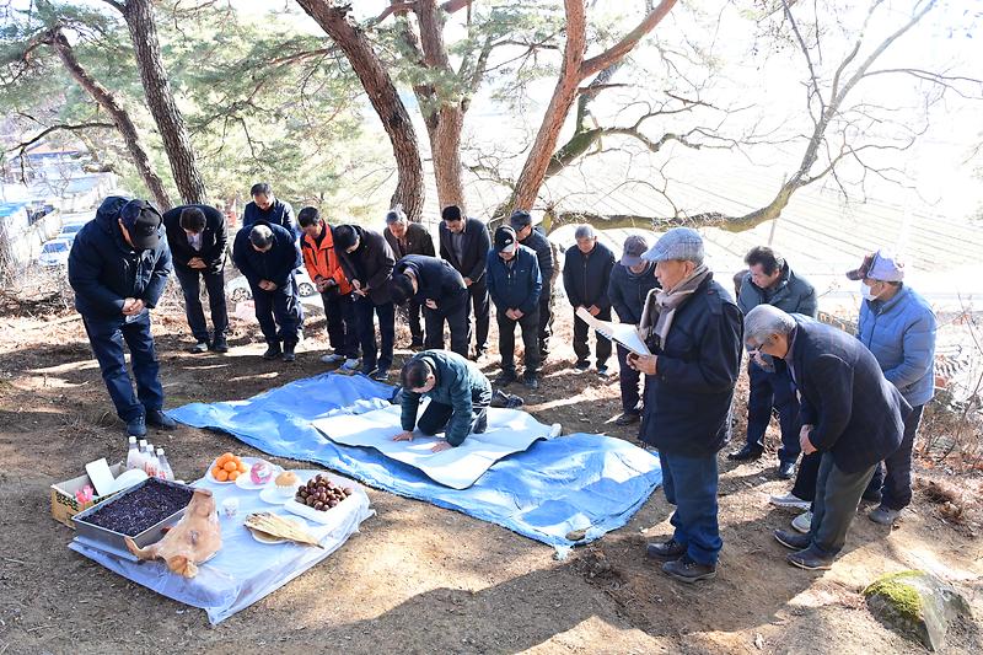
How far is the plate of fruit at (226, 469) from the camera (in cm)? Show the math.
Edges: (208, 469), (248, 469)
True size ≈ 24.3 cm
Apparent size = 248 - 208 = 40 px
Focal length ≈ 660 px
Distance = focal length * true size / apparent size = 660 * 24.3 / 40 = 400.9 cm
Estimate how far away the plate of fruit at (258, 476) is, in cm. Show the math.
Edges: (235, 484), (281, 469)
True size ≈ 29.2 cm
Apparent size = sqrt((281 - 235)^2 + (484 - 469)^2) = 48 px
Distance = focal length * true size / apparent size = 660 * 29.2 / 48 = 401.5 cm
